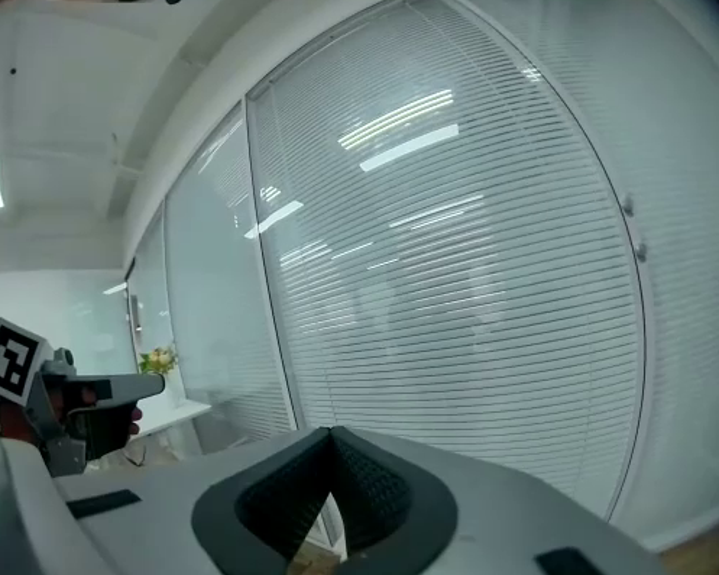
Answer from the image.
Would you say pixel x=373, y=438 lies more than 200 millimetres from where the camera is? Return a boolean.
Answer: False
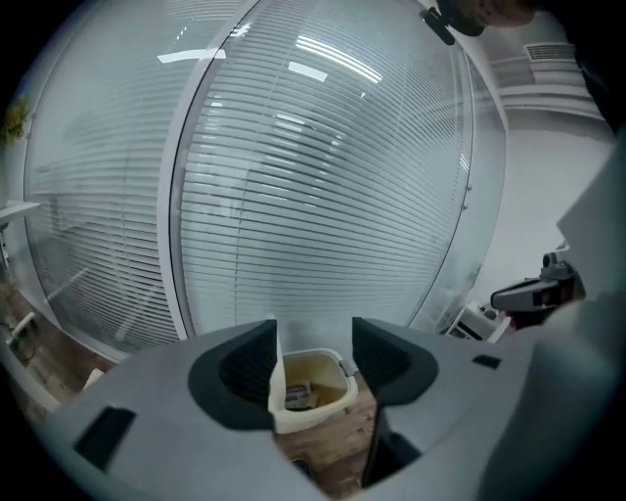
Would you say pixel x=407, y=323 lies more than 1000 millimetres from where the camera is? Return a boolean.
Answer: False
